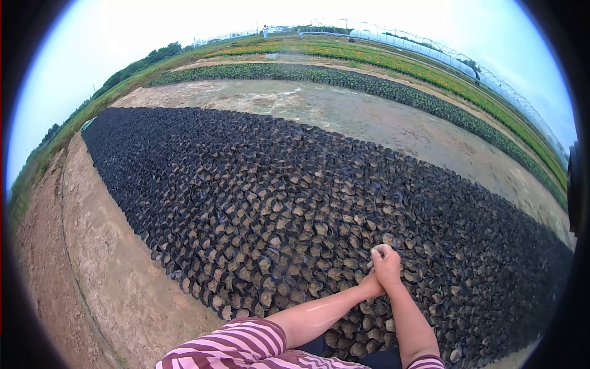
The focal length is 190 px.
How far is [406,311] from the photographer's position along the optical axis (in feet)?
1.027

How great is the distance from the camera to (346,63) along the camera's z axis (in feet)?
17.193

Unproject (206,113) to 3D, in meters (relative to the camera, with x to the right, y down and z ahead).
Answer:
(-1.035, -0.865, 1.869)

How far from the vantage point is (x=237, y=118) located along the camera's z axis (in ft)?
5.534

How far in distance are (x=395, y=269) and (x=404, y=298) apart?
0.268 feet

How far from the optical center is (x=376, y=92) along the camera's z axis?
8.333 ft

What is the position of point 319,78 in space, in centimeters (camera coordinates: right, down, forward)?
(42.0, -194.4, 293.0)

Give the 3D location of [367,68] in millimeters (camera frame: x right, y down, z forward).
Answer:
(2368, -3960, 4980)

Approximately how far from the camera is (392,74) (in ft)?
15.698

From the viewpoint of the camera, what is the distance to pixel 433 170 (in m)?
1.212

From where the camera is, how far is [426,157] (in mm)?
1430

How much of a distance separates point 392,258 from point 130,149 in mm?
2440

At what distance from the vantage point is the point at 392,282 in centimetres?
37.2

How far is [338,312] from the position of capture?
350mm
